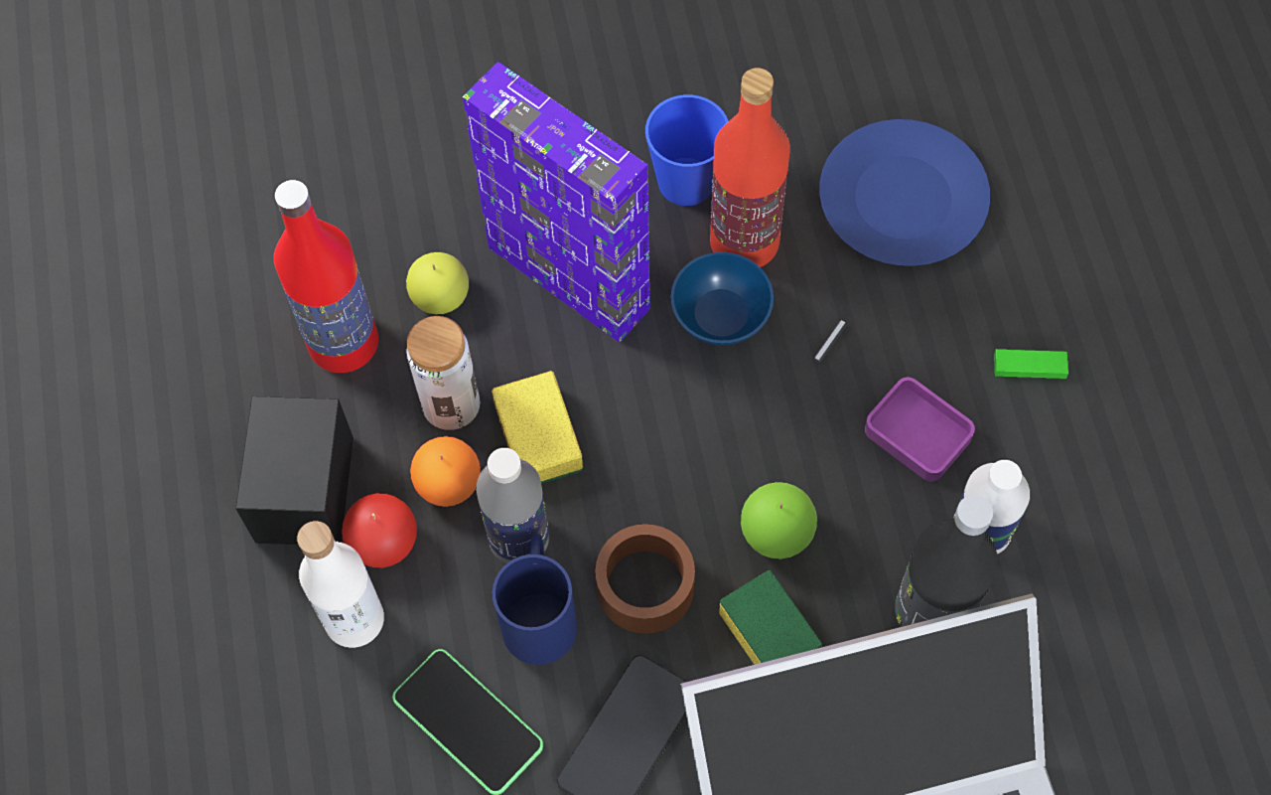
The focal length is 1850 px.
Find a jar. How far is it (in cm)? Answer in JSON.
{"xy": [443, 373], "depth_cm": 180.7}
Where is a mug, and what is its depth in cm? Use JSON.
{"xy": [535, 604], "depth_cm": 184.4}
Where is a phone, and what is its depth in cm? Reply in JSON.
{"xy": [468, 721], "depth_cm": 179.0}
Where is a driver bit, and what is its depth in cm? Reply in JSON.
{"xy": [829, 341], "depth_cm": 195.8}
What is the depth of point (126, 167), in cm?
207.0
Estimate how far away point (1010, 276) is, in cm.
199.7
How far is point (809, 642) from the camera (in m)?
1.788
